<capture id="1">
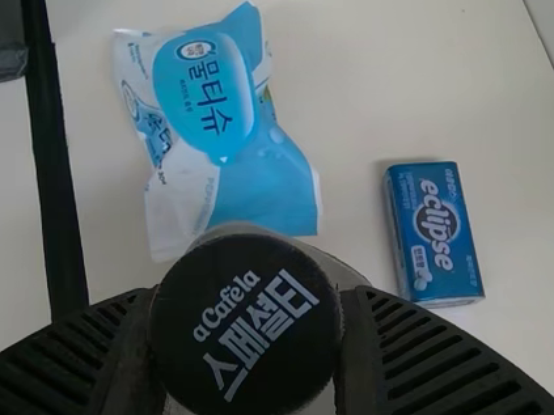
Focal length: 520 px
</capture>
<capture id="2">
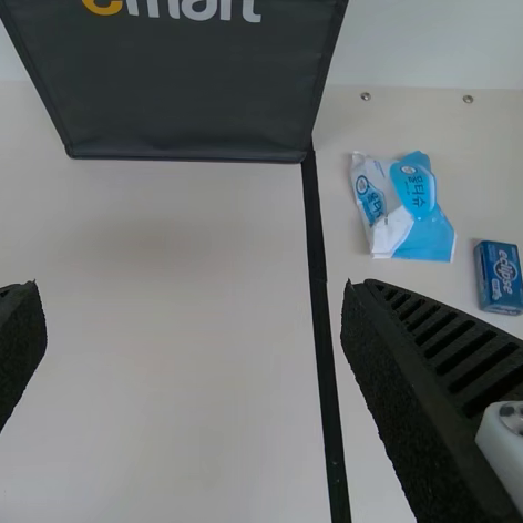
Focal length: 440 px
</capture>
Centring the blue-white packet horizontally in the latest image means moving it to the left.
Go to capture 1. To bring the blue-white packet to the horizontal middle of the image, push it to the right.
